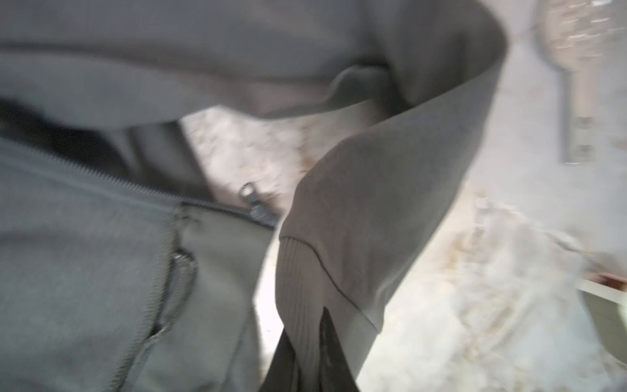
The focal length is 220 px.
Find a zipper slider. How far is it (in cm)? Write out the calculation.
Position in the image: (262, 215)
Endpoints: (241, 187), (273, 228)
Size in the image = sqrt((273 - 241)**2 + (228 - 187)**2) = 52 px
Physical size ~ 3.7 cm
Distance from the camera = focal length * physical size / size in the image = 220 * 3.7 / 52 = 15.7 cm
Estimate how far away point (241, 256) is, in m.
0.166
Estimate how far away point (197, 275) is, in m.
0.153
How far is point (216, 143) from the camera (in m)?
0.162
